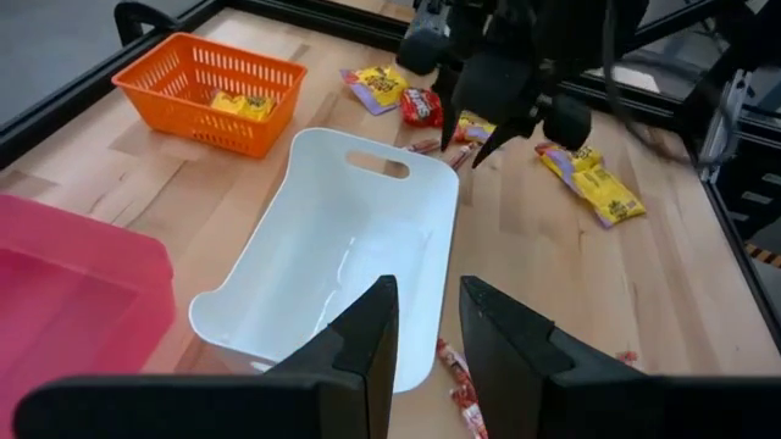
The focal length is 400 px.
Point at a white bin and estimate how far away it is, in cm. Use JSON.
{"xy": [356, 224], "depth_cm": 36.9}
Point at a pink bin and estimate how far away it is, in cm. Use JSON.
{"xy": [86, 270], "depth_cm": 29.7}
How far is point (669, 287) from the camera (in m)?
0.394
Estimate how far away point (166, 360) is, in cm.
27.0
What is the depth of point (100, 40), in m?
1.938
